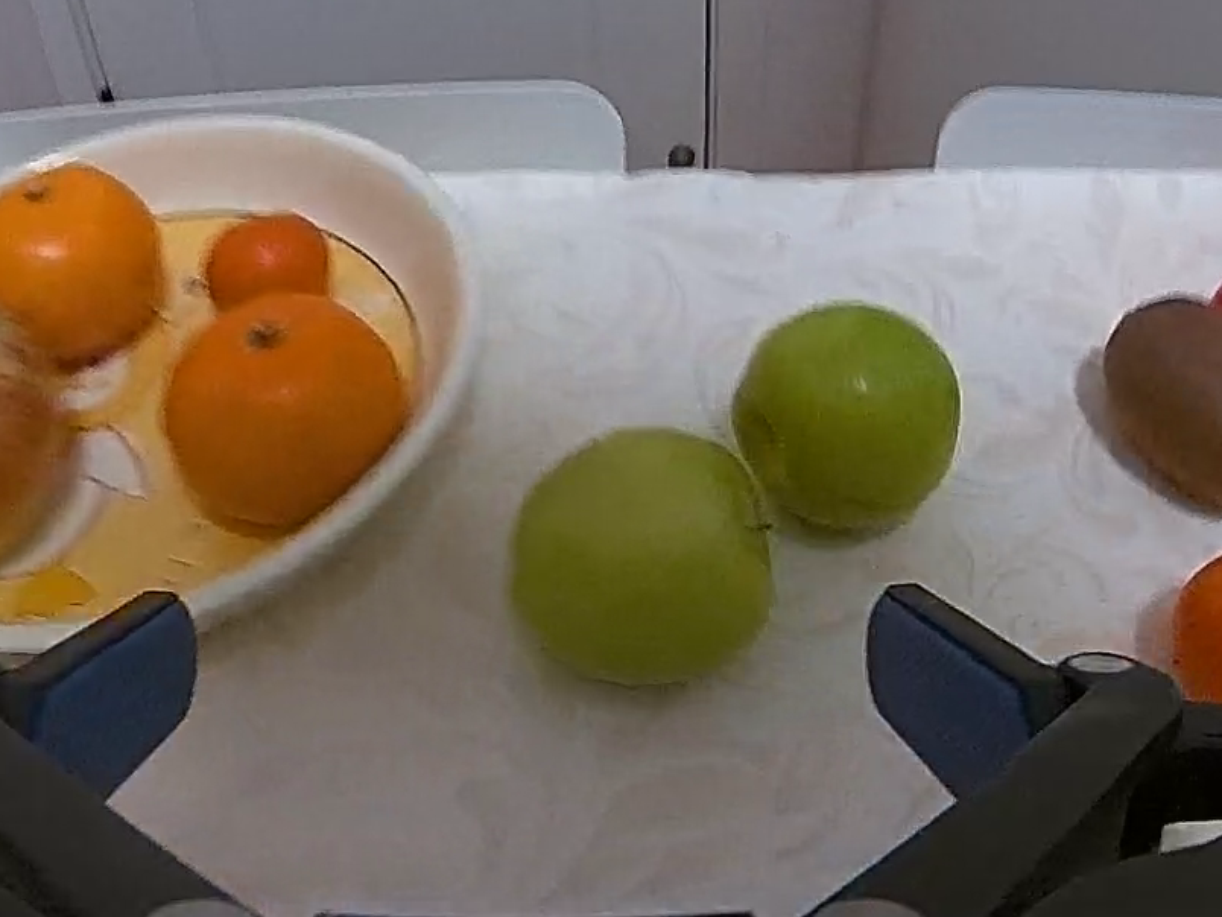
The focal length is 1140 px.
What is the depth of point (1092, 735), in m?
0.081
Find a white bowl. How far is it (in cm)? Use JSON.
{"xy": [342, 181], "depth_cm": 34.6}
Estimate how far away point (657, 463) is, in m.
0.225
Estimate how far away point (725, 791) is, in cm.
22.1
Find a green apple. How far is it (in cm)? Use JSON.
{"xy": [639, 558], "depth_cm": 21.6}
